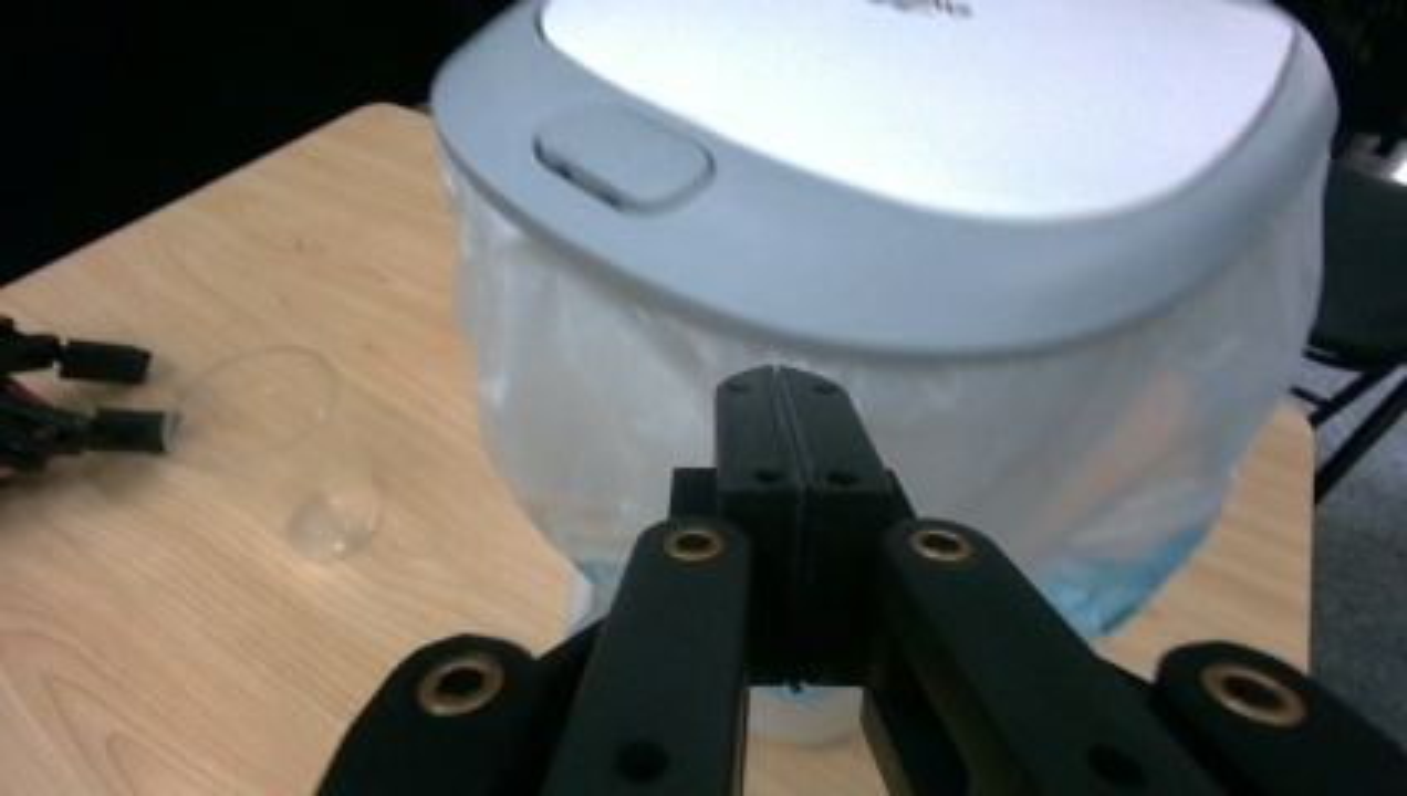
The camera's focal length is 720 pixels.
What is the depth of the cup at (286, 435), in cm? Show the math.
Physical span ≈ 10.1 cm
Endpoints: (205, 372), (380, 509)
Span in pixels = √((380 − 205)² + (509 − 372)²) = 222 px
Distance from the camera = focal length × physical span / span in pixels = 720 × 10.1 / 222 = 32.8 cm
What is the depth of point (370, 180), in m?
0.605
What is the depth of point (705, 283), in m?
0.123
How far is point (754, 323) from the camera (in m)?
0.118
